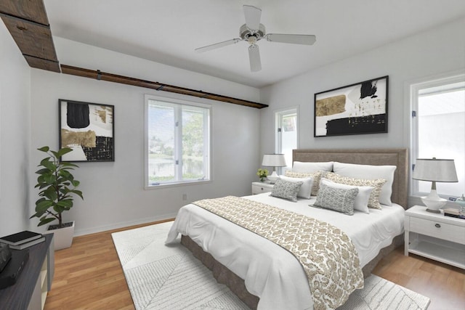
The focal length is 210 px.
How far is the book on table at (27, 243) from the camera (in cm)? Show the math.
Endpoints: (10, 248), (45, 238)
True size ~ 26.9 cm
Apparent size = sqrt((45 - 10)**2 + (248 - 238)**2) = 36 px
Distance from the camera = focal length * true size / apparent size = 210 * 26.9 / 36 = 156.9 cm
